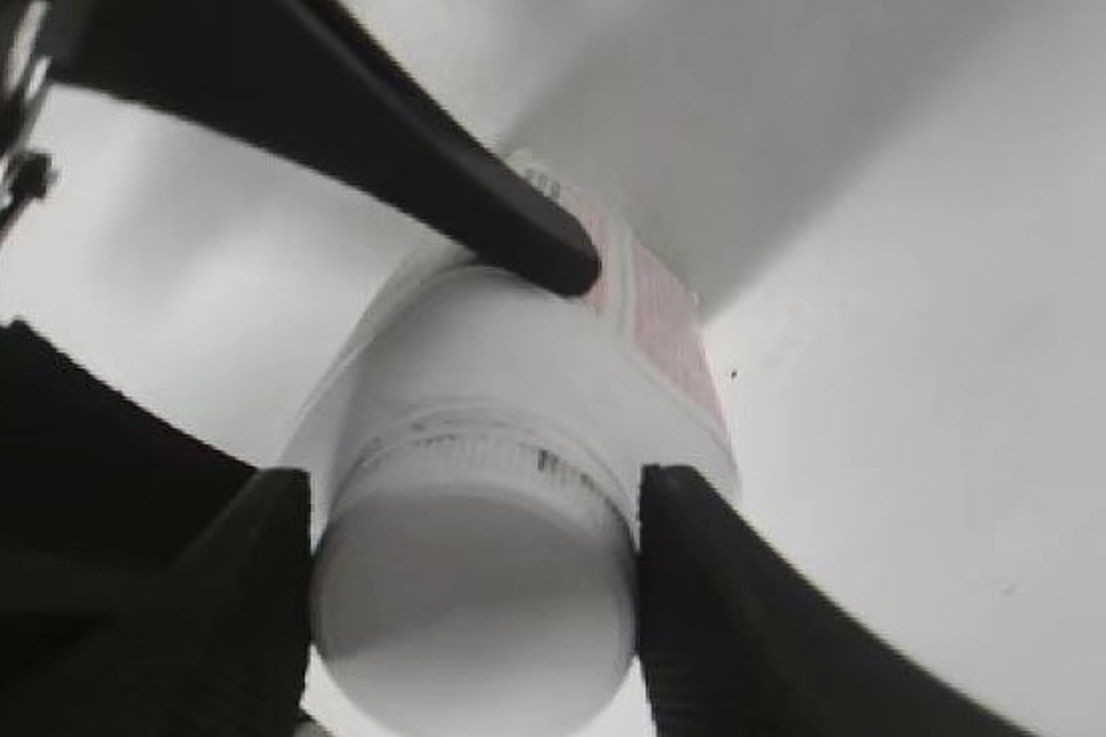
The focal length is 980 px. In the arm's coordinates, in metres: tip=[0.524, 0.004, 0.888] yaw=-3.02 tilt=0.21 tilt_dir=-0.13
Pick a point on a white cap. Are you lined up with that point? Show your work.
White cap: at (475, 610)
Going straight down, the gripper lands at: (479, 541)
Error right in the image ≈ 0.003 m
Error up in the image ≈ 0.000 m
Image right, in the arm's axes = (cos(yaw), sin(yaw)) = (cos(-3.02), sin(-3.02)) = (-0.993, -0.121)
Image up, in the arm's axes = (-sin(yaw), cos(yaw)) = (0.121, -0.993)
Move = error right · image right + error up · image up = 0.003 · (-0.993, -0.121) + 0.000 · (0.121, -0.993) = (-0.003, 0.000) m
Target = tip + move = (0.524, 0.004) + (-0.003, 0.000) = (0.521, 0.004) m
Length of the move = √((-0.003)² + 0.000²) = 0.003 m
Lined up (within 0.02 m)? 0.003 < 0.02, so yes
